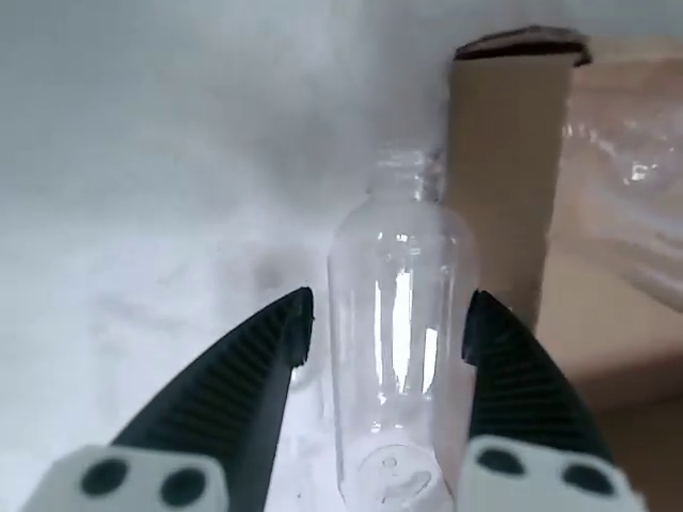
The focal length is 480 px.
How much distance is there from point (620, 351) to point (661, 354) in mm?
26

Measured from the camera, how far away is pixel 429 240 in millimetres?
164

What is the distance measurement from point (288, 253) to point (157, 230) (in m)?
0.04

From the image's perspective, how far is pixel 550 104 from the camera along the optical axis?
11.8 cm

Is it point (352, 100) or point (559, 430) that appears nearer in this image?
point (559, 430)

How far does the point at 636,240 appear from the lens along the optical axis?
7.88 inches

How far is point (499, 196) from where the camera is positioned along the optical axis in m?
0.14

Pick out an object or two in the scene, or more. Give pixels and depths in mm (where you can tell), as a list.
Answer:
- clear bottle (403, 241)
- cardboard box (502, 160): 139 mm

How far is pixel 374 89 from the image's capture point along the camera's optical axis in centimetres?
15.0

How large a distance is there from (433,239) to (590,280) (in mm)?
80

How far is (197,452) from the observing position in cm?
8.3

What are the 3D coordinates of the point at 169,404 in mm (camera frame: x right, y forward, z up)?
(-35, 92, -28)

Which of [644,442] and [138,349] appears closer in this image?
[138,349]

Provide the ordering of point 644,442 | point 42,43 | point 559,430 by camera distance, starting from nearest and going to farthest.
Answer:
point 559,430 → point 42,43 → point 644,442

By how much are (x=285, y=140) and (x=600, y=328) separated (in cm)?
15.6

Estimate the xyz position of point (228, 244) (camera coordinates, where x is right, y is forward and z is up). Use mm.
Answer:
(-39, 154, 4)

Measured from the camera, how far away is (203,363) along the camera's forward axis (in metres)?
0.10

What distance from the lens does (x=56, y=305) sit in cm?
14.2
